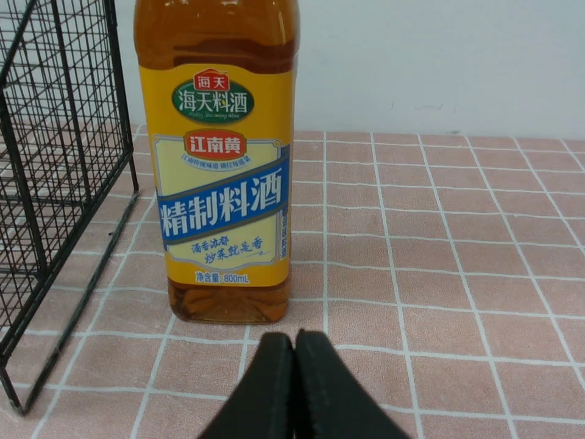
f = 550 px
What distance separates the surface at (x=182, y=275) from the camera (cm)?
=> The camera is 32.7cm from the surface at (x=182, y=275).
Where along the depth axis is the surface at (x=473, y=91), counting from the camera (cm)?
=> Its depth is about 58.6cm.
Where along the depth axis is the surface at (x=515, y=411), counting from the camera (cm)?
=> It's about 31.1cm away.
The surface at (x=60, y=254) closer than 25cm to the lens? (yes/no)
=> no
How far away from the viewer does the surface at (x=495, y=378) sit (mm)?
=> I'd say 330mm.
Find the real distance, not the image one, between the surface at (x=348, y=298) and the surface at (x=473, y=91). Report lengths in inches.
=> Around 12.4in.
